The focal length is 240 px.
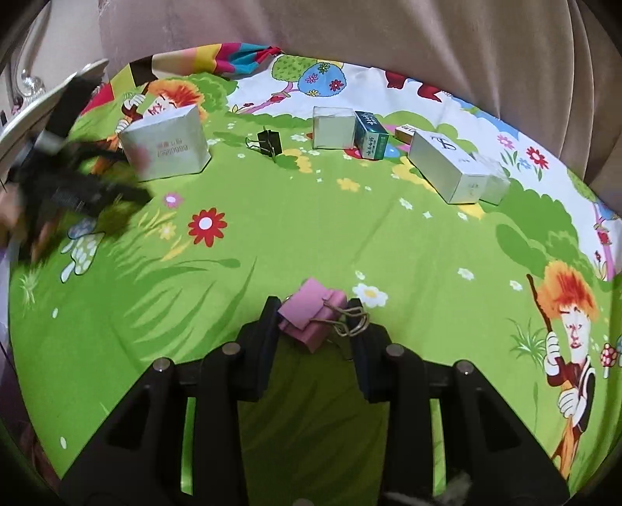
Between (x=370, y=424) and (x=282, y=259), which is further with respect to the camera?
(x=282, y=259)

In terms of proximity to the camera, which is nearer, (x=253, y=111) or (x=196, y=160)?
(x=196, y=160)

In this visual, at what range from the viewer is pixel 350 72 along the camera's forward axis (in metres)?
0.34

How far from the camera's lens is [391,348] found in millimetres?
76

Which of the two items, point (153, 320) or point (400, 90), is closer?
point (153, 320)

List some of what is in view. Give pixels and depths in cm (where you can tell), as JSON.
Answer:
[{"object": "large white box", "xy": [167, 147], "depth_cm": 18.7}, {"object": "small white box", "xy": [334, 128], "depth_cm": 22.9}, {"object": "pink binder clip", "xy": [311, 313], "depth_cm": 10.0}, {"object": "beige curtain", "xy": [388, 39]}, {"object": "small orange box", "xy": [404, 132], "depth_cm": 26.4}, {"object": "black binder clip", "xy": [268, 142], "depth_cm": 22.3}]

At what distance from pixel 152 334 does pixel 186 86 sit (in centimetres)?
40.4

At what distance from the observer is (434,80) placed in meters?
0.28

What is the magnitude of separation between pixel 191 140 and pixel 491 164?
30.4 centimetres

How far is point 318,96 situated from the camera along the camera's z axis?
369mm

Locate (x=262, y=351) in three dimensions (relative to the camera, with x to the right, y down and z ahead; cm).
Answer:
(-1.8, 3.8, 7.8)

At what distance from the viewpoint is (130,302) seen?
4.86 inches

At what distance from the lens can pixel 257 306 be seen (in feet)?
0.42

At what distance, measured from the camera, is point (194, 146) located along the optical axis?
0.20 m

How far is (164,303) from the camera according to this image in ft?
0.41

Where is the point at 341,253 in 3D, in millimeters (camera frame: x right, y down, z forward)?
(18, 6, 155)

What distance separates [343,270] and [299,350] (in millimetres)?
56

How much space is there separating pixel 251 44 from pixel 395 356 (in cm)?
56.9
